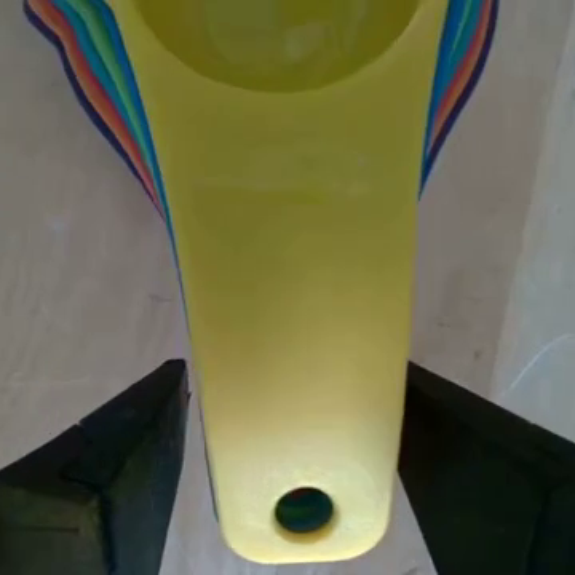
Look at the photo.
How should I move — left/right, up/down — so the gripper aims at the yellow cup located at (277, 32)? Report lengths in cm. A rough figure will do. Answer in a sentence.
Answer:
Move 1 centimetre left and 6 centimetres up.
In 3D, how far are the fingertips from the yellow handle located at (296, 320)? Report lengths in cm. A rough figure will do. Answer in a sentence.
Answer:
It measures 4 centimetres.
